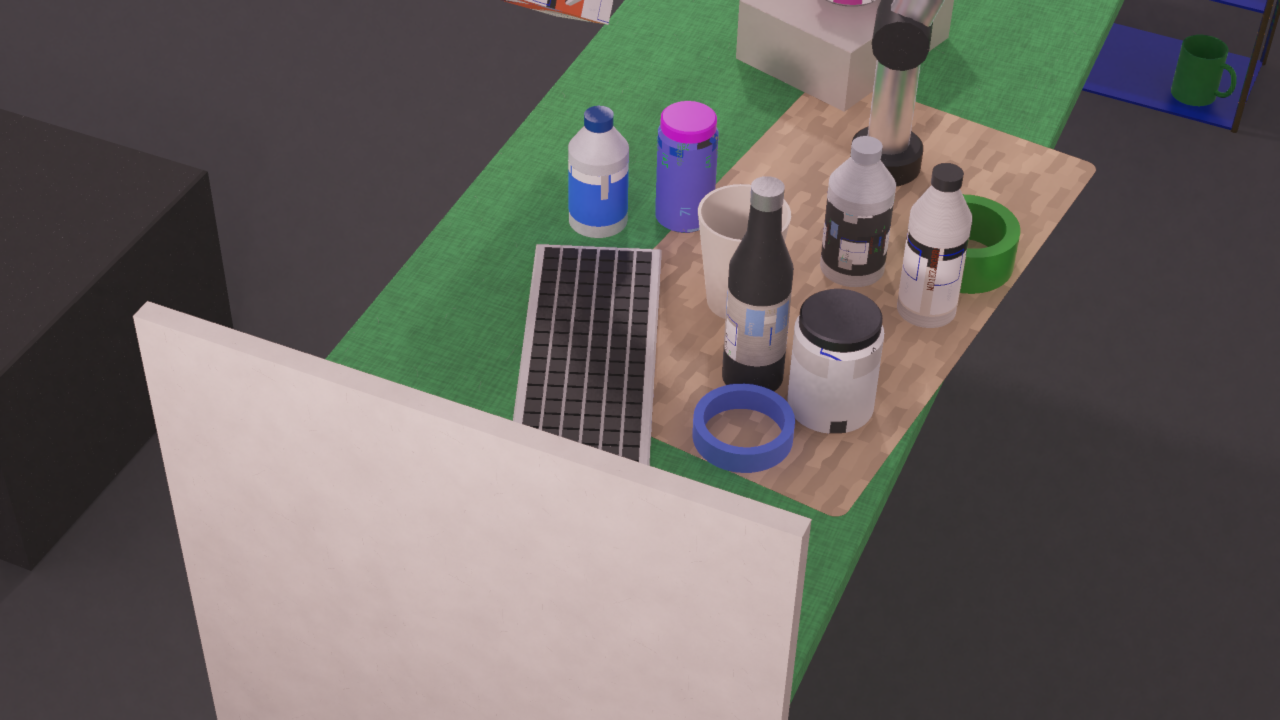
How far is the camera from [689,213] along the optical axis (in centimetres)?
201.9

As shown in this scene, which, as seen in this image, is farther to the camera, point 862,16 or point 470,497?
point 862,16

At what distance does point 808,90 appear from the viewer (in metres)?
2.233

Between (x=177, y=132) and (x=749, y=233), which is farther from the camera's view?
(x=177, y=132)

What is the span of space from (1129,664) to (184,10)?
2.263 m

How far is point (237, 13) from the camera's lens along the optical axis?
384.4 cm

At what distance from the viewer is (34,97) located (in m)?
3.619

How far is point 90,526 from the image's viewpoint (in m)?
2.829

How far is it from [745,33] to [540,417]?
65.5 cm

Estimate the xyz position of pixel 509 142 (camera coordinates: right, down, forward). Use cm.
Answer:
(-14.6, -24.3, 215.7)

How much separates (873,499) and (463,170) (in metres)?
1.855

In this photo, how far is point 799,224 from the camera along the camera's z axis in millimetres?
2059

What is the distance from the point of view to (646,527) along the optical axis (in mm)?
1465

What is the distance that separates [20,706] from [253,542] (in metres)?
1.060

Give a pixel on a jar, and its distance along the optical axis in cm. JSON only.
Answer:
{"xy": [835, 361], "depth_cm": 175.6}

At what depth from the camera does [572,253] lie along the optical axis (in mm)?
1989

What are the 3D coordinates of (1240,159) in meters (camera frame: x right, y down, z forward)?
(1.102, -0.368, 3.552)

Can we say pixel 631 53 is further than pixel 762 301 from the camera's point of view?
Yes
